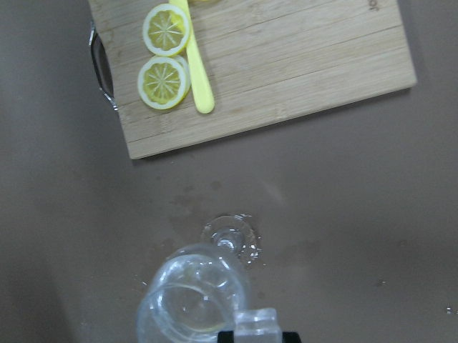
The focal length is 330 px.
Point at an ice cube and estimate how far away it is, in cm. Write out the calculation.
Location: (257, 321)
Endpoints: (235, 325), (278, 325)
Apparent span = 278 - 235 = 43 px
Physical span ~ 2.0 cm
Distance = focal length * physical span / apparent span = 330 * 2.0 / 43 = 15.3 cm
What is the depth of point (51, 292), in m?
0.44
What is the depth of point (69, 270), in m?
0.44
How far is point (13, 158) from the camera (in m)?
0.44
